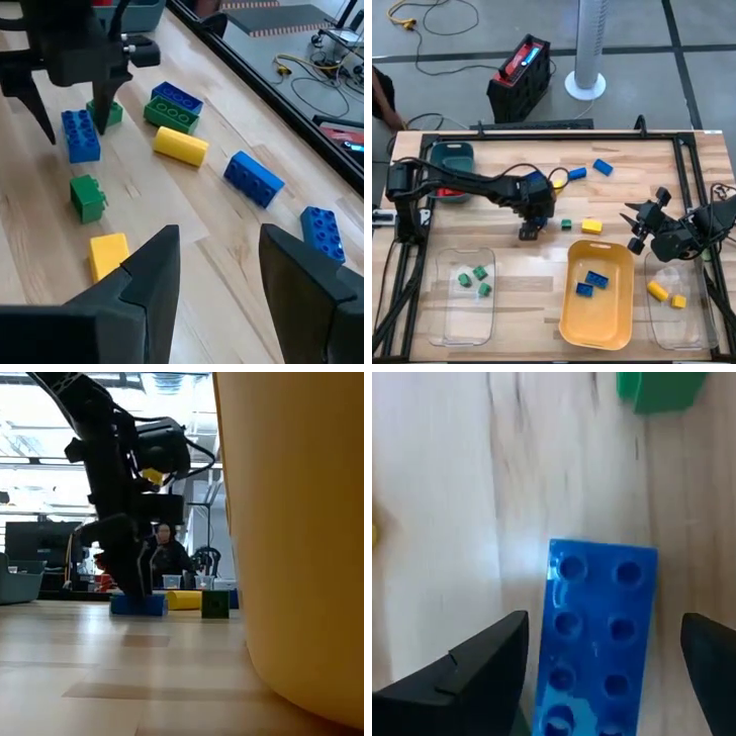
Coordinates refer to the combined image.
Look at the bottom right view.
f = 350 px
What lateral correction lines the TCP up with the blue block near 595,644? 0.005 m left
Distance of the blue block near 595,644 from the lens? 0.100 m
